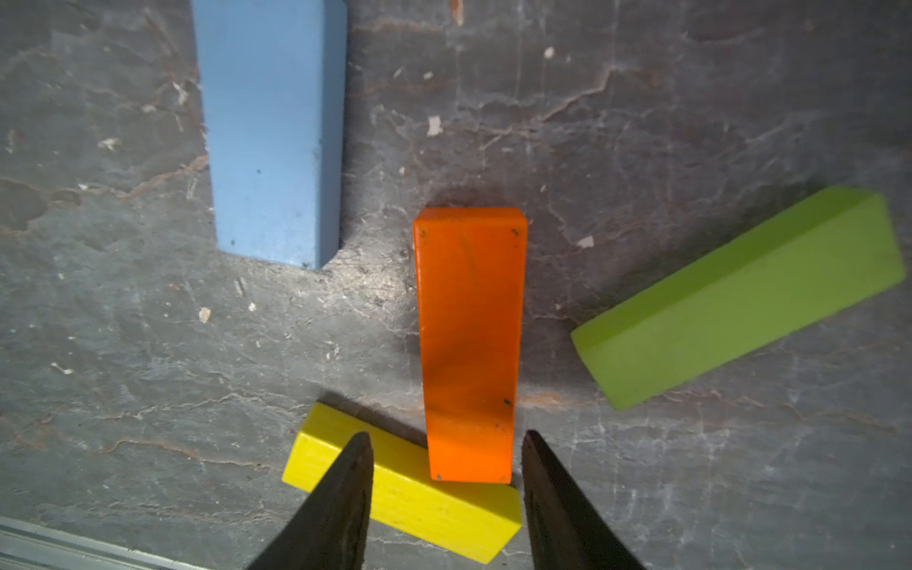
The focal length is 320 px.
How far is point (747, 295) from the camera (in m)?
0.083
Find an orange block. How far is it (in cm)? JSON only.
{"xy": [470, 242], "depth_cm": 8.1}
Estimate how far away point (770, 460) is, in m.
0.119
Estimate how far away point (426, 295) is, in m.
0.087
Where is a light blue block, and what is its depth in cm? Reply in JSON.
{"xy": [270, 46], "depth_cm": 7.0}
